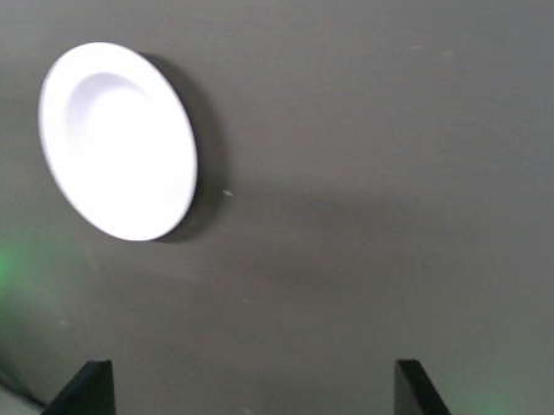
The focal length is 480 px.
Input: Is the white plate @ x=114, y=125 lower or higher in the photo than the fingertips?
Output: The white plate @ x=114, y=125 is higher in the photo.
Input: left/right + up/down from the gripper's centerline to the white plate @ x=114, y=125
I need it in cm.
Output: Move 16.9 centimeters to the left and 10.8 centimeters up to align with the white plate.
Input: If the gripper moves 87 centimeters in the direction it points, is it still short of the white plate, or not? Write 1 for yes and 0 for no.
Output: 0
